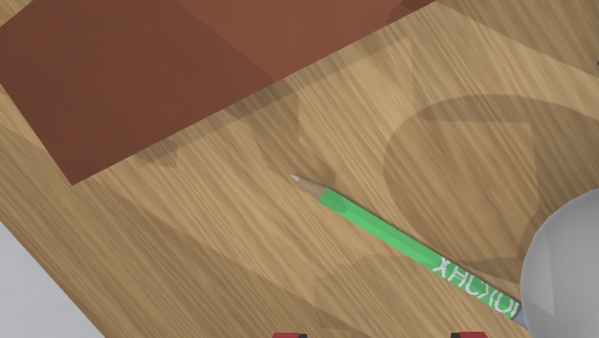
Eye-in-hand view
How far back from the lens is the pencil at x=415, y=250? 18.6 cm.
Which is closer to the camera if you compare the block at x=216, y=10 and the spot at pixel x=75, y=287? The block at x=216, y=10.
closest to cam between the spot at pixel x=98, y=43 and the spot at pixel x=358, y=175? The spot at pixel x=98, y=43.
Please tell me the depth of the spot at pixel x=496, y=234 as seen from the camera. 17.9 cm.
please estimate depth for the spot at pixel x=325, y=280 21.6 cm.
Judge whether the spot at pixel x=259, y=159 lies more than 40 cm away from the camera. Nope.
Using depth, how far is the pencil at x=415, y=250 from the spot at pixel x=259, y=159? 7.1 cm.
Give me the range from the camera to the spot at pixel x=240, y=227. 22.0 cm.
